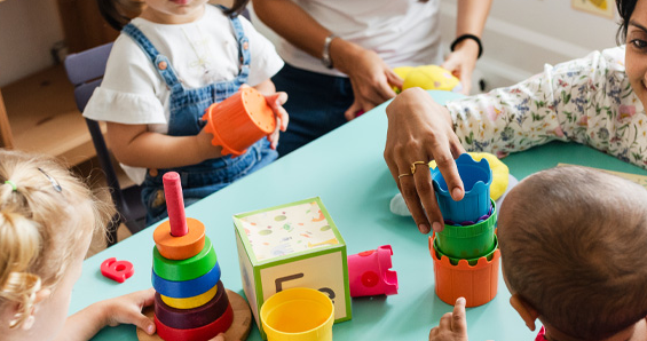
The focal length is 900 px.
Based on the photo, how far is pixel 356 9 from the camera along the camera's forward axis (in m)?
2.20

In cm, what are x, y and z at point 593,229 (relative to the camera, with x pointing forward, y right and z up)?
(92, 27, -6)

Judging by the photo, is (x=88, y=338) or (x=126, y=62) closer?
(x=88, y=338)

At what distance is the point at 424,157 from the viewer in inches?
53.6

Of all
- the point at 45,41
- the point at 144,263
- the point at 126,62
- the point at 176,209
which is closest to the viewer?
the point at 176,209

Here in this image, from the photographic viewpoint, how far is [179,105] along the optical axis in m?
1.77

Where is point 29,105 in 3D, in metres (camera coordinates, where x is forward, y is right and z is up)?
(2.80, -0.92, 0.20)

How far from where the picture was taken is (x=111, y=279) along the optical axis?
52.0 inches

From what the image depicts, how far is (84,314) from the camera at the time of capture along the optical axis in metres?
1.20

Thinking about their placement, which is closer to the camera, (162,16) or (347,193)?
(347,193)

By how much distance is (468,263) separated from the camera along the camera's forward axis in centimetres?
119

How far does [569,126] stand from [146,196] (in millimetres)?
858

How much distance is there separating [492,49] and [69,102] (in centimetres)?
144

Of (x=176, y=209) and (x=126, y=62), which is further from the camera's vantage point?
(x=126, y=62)

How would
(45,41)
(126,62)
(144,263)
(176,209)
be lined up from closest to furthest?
(176,209)
(144,263)
(126,62)
(45,41)

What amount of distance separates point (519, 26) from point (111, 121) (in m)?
1.74

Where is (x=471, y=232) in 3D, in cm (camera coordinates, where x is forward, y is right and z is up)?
(118, 19, -8)

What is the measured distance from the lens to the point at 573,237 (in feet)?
3.02

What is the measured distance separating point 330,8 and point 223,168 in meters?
0.59

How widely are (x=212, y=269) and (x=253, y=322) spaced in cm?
11

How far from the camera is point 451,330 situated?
113 cm

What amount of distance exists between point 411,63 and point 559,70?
70cm

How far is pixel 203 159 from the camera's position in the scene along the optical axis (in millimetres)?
1714
